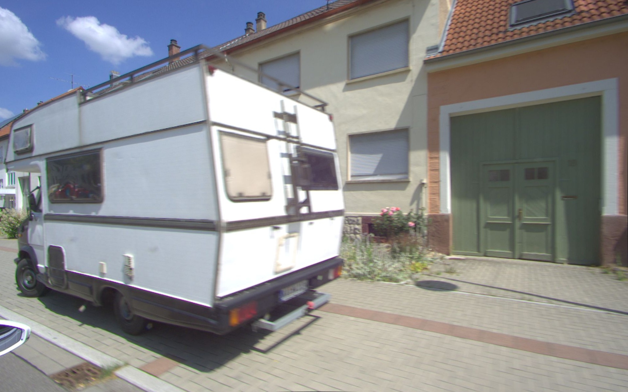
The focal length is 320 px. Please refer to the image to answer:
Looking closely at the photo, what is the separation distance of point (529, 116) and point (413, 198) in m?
3.12

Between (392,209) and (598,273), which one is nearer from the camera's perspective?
(598,273)

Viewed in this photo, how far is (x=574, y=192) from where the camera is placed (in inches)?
269

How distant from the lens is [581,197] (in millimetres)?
6797

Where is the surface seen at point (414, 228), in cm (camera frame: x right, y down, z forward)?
(225, 58, 720)

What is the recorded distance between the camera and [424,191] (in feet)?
27.4

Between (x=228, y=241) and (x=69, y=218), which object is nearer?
(x=228, y=241)

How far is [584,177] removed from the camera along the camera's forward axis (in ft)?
22.2

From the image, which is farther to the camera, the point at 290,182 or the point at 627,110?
the point at 627,110

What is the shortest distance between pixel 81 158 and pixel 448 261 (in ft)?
23.4

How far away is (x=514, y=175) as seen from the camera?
24.5ft

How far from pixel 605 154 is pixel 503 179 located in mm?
1837

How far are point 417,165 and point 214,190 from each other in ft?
22.7

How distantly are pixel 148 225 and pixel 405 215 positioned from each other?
6.87 m

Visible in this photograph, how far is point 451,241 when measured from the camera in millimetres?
7989

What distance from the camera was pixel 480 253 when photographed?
787 cm

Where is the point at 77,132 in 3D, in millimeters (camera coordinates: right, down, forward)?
(-2778, -785, 3766)

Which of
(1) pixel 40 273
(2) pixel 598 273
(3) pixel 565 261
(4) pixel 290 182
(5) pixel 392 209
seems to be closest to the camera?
(4) pixel 290 182

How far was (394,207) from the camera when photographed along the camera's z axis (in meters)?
8.83

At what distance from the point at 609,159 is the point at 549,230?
67.8 inches

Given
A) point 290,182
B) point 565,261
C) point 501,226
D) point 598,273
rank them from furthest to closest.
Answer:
point 501,226 > point 565,261 > point 598,273 > point 290,182

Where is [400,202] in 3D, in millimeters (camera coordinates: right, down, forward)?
(2349, 8, 8737)

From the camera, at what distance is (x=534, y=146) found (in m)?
7.23
